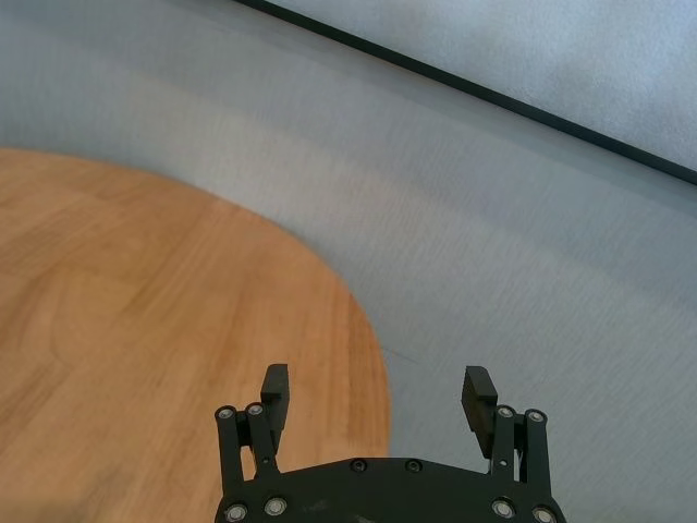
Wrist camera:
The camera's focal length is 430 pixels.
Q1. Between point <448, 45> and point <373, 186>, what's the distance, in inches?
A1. 7 inches

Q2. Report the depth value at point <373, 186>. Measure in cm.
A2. 54 centimeters

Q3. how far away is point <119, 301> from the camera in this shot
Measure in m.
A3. 0.36 meters

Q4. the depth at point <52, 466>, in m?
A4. 0.23 meters

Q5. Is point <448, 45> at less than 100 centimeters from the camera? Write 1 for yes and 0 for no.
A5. 1

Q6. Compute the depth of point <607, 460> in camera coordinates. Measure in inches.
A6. 24 inches

